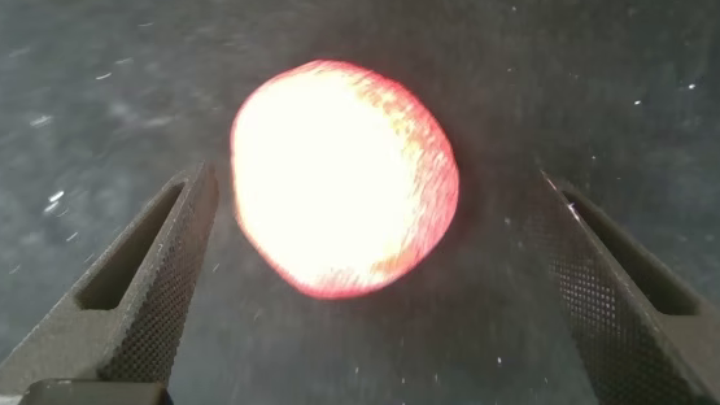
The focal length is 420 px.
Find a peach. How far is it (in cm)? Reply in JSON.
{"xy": [344, 175], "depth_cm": 10.2}
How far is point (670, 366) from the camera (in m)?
0.070
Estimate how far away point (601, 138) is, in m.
0.156
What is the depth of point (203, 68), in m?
0.154
